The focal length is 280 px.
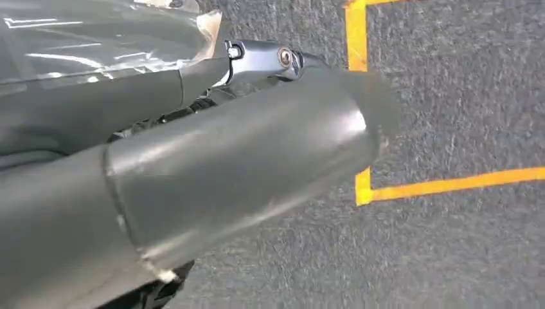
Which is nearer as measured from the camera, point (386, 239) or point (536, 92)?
point (536, 92)

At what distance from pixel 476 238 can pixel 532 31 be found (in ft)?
1.82

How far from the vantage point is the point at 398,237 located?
2.593 ft

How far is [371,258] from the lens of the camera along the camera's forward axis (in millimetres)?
839

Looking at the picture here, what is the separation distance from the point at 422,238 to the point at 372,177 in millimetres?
284

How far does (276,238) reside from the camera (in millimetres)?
796

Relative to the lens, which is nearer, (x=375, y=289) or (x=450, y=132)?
(x=450, y=132)

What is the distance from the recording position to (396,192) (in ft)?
2.31

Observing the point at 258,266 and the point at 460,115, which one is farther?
the point at 258,266

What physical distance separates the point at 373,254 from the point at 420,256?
14.5cm

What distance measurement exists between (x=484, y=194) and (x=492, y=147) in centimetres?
14.3

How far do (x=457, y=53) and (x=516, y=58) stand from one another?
117 millimetres

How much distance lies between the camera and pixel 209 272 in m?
0.88

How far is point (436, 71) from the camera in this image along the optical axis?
0.55 m

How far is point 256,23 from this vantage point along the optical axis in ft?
1.67

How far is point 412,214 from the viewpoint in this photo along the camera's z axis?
2.444 ft

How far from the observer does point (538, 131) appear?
61.4cm

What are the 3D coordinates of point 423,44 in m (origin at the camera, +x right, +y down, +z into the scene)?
(0.287, -0.211, 0.521)

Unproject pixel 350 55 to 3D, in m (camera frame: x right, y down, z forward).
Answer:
(0.152, -0.193, 0.534)

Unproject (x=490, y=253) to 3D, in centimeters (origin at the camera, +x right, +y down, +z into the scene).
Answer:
(65.6, 29.2, 82.7)

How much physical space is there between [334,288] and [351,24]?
2.612 feet
